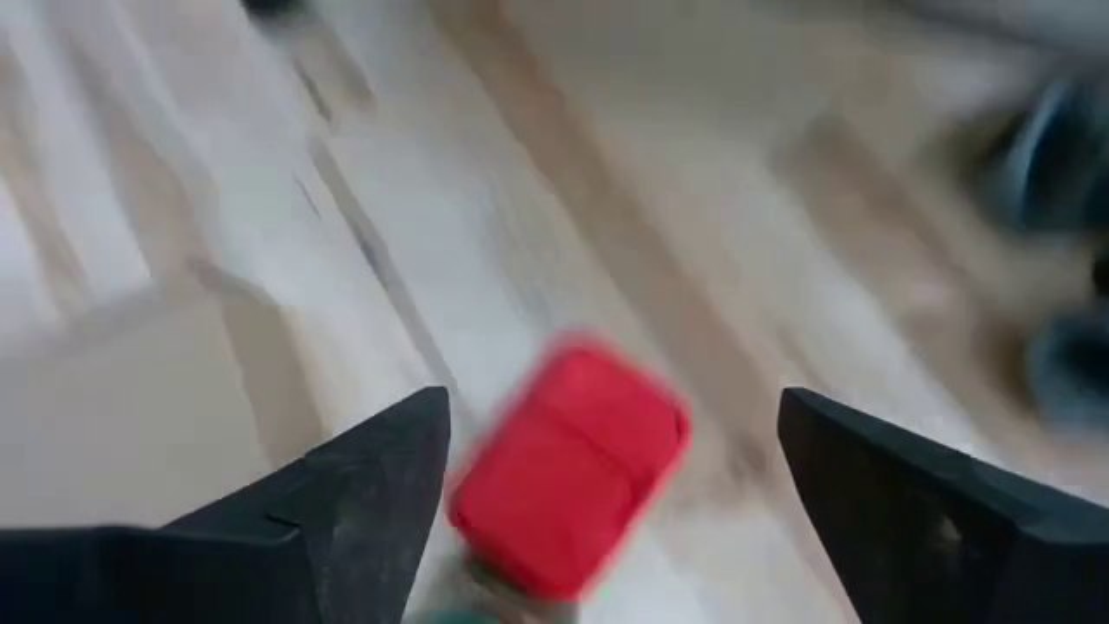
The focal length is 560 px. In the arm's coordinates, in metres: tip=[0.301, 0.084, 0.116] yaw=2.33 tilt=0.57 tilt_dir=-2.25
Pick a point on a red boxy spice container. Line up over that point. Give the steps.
Red boxy spice container: pixel (570, 467)
Where the gripper would land: (618, 418)
Gap right in the image ≈ -0.013 m
Gap up in the image ≈ -0.014 m
Image right, in the arm's axes = (cos(yaw), sin(yaw)) = (cos(2.33), sin(2.33)) = (-0.688, 0.725)
Image up, in the arm's axes = (-sin(yaw), cos(yaw)) = (-0.725, -0.688)
Move = gap right × image right + gap up × image up = -0.013 × (-0.688, 0.725) + (-0.014) × (-0.725, -0.688) = (0.019, 0.000) m
Goal = tip + move = (0.301, 0.084) + (0.019, 0.000) = (0.320, 0.084) m
Length of the move = √(0.019² + 0.000²) = 0.019 m
Lined up to begin with (within 0.02 m)? 0.019 < 0.02, so yes
